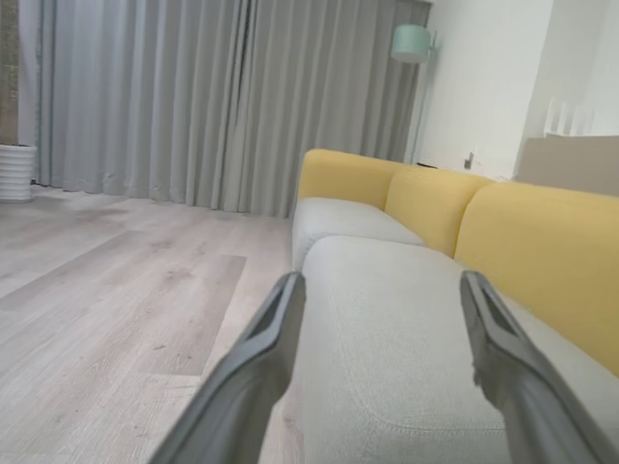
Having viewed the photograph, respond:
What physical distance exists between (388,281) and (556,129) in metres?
1.260

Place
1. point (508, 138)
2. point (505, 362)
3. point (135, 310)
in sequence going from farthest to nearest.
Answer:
1. point (508, 138)
2. point (135, 310)
3. point (505, 362)

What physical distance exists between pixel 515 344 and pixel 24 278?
1921 millimetres

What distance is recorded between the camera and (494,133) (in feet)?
6.387

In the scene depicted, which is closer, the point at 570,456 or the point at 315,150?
the point at 570,456

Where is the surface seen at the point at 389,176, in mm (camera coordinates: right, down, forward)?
(545, -382, 2673)

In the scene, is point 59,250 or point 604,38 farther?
point 59,250

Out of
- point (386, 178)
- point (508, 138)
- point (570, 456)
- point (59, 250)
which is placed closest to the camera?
point (570, 456)

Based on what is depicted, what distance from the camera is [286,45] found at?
337.1 cm

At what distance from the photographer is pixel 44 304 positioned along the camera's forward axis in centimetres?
145.6

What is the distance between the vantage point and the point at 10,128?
275.5cm

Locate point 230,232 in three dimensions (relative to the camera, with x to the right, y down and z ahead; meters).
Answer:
(-0.518, 0.008, 2.782)

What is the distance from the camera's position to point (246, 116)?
11.358 ft

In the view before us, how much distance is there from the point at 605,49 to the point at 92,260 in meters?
2.479

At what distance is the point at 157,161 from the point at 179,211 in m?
0.547

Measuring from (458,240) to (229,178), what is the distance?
240.8cm

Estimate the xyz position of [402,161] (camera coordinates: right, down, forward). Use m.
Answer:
(0.852, -0.658, 3.590)

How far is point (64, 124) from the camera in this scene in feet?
11.128

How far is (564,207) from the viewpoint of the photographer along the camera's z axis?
3.218 ft

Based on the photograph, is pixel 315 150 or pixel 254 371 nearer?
pixel 254 371

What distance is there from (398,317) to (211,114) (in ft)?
10.063

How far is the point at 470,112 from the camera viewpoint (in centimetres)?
227.0

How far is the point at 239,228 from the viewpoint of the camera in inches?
116.93
